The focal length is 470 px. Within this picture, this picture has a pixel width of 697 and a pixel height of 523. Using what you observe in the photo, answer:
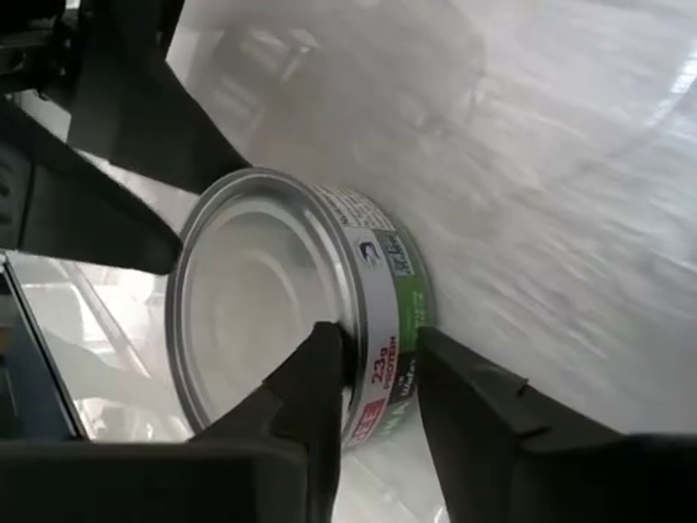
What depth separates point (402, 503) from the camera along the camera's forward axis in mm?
133

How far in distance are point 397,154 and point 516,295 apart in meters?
0.052

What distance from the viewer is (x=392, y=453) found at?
0.443 feet

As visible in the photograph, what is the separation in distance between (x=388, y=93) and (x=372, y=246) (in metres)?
0.052

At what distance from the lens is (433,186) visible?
127 mm

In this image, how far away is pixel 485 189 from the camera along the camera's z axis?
0.384 feet

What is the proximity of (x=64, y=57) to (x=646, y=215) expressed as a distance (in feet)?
0.566

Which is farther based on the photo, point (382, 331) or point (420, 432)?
point (420, 432)

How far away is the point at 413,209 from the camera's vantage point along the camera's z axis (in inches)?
5.15

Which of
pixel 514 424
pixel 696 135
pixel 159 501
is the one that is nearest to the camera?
pixel 159 501

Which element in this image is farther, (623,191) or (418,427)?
(418,427)

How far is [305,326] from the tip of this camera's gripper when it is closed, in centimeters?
2.1

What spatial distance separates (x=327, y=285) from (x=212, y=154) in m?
0.066

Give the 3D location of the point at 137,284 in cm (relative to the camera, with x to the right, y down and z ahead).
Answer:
(-11.2, 1.2, 24.3)

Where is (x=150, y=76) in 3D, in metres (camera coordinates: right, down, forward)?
(-0.061, -0.057, 0.141)

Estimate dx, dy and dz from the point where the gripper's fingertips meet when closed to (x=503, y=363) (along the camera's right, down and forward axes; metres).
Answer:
(0.030, 0.006, 0.005)

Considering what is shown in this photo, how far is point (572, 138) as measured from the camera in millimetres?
104

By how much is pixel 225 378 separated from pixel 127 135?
0.086m

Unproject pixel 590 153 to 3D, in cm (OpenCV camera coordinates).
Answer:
(5.2, -2.3, 10.2)

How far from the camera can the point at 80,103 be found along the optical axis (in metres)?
0.155

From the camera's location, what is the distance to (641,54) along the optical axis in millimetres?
95

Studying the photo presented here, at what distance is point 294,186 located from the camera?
11.3 centimetres

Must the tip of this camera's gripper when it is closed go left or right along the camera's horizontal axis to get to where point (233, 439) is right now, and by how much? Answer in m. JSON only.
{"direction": "left", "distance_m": 0.022}

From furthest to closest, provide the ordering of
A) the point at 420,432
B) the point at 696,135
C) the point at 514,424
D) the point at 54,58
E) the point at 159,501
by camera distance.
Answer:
the point at 54,58 > the point at 420,432 > the point at 696,135 > the point at 514,424 > the point at 159,501

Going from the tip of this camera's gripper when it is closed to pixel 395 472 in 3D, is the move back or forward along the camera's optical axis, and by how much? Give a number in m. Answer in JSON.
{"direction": "forward", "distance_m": 0.025}

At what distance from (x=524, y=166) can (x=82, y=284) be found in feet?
0.935

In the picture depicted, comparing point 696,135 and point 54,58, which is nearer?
point 696,135
